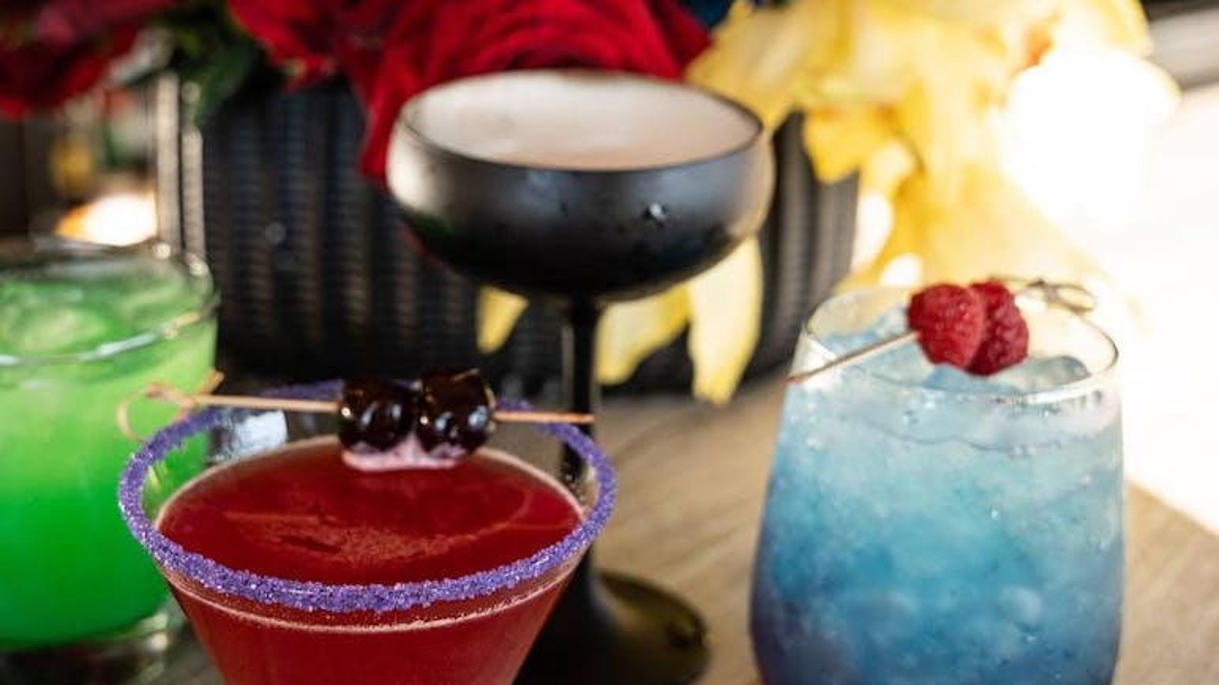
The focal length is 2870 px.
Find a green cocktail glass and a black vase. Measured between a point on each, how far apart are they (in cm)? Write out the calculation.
Green cocktail glass: pixel (38, 461), depth ≈ 70.6 cm
Black vase: pixel (370, 265), depth ≈ 82.7 cm
Difference in the image plane ≈ 8.8 cm
Depth difference = 82.7 - 70.6 = 12.1 cm
Total distance = √(difference in the image plane² + depth difference²) = √(8.8² + 12.1²) = 15.0 cm
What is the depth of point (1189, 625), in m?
0.749
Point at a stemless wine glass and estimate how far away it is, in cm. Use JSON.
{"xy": [941, 556], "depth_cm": 64.4}
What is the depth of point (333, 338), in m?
0.843
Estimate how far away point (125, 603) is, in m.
0.722
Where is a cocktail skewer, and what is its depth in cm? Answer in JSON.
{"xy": [300, 406], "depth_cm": 67.2}
